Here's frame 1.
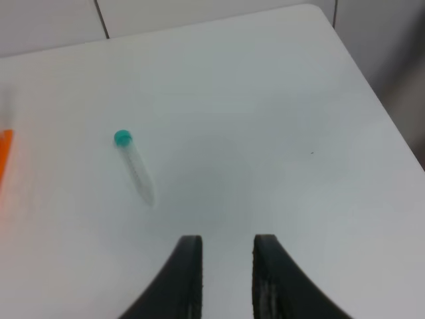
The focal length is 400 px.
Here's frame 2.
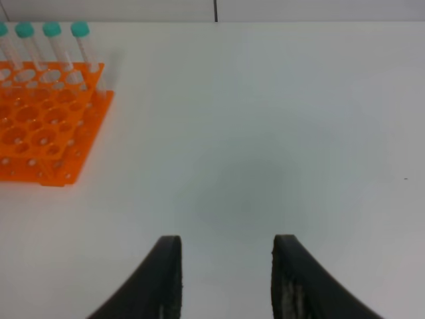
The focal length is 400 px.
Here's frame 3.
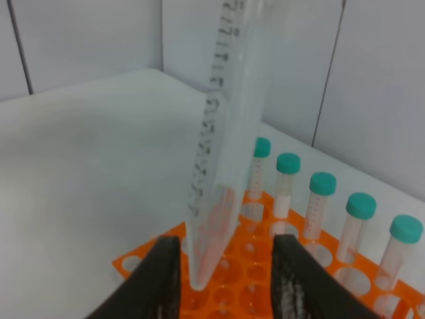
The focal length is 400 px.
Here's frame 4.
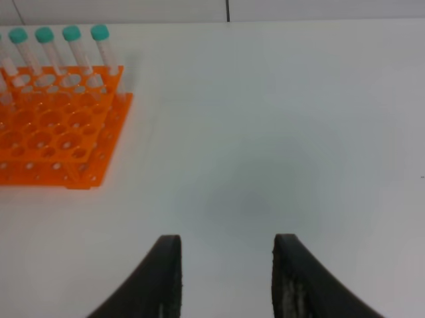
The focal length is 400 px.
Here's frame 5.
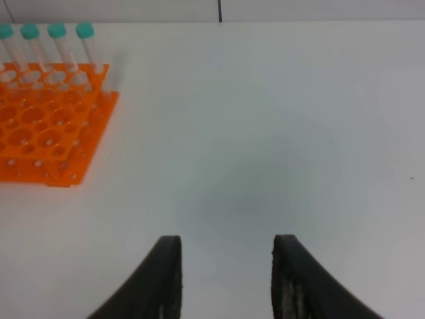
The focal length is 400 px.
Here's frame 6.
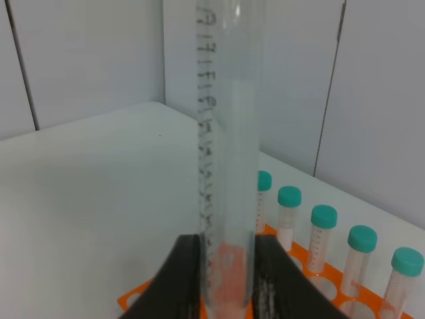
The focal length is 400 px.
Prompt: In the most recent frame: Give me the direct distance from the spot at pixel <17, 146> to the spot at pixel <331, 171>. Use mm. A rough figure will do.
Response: The distance from the spot at pixel <17, 146> to the spot at pixel <331, 171> is 496 mm.

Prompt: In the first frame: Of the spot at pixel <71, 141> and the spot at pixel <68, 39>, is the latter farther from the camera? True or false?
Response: True.

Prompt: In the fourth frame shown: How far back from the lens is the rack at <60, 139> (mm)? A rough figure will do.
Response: The rack at <60, 139> has a depth from the camera of 445 mm.

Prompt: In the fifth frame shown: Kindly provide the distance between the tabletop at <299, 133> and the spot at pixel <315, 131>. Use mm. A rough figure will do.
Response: The real-world distance between the tabletop at <299, 133> and the spot at pixel <315, 131> is approximately 20 mm.

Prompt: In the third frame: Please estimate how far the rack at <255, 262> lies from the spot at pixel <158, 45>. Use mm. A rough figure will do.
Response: The segment joining the rack at <255, 262> and the spot at pixel <158, 45> has a length of 590 mm.

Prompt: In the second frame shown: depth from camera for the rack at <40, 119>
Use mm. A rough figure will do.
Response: The camera is separated from the rack at <40, 119> by 456 mm.

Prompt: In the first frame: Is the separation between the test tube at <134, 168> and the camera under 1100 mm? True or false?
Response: True.

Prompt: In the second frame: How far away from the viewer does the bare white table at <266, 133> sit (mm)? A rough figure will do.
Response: The bare white table at <266, 133> is at a depth of 490 mm.

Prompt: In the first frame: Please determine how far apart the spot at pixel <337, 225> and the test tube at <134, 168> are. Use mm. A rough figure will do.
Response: Taking depth into account, the spot at pixel <337, 225> and the test tube at <134, 168> are 233 mm apart.

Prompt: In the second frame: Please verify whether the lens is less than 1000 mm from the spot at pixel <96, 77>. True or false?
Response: True.

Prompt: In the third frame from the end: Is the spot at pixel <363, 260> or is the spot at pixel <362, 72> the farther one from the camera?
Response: Of the spot at pixel <363, 260> and the spot at pixel <362, 72>, the one with the larger depth is the spot at pixel <362, 72>.

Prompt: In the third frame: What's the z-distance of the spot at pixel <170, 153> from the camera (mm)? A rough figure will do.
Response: The distance between the camera and the spot at pixel <170, 153> comes out to 563 mm.

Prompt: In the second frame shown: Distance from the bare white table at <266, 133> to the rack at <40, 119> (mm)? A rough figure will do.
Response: The rack at <40, 119> and the bare white table at <266, 133> sit about 263 mm from each other.

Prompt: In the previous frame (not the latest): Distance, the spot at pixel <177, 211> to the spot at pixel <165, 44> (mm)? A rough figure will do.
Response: Measured in 3D, the distance from the spot at pixel <177, 211> to the spot at pixel <165, 44> is 320 mm.

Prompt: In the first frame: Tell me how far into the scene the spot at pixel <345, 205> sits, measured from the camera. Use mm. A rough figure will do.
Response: Along the camera's viewing axis, the spot at pixel <345, 205> is 410 mm out.

